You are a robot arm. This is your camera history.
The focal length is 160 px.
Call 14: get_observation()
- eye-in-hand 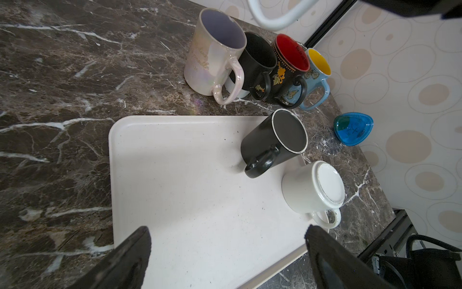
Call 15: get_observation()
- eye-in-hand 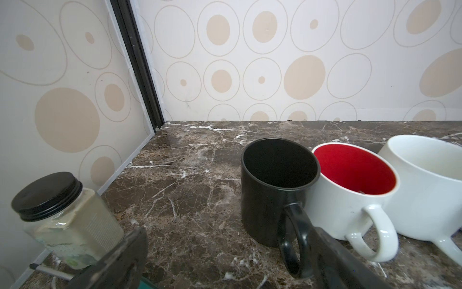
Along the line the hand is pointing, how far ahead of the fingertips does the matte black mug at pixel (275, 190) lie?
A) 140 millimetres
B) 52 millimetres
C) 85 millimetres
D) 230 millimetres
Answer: B)
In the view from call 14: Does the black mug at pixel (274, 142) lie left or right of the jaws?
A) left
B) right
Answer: B)
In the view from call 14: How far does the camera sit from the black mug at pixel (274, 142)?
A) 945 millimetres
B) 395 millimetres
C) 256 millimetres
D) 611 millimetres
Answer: C)
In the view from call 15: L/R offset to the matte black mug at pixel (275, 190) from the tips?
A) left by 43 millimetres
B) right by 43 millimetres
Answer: B)
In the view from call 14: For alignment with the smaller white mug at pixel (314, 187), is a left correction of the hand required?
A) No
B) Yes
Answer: A)
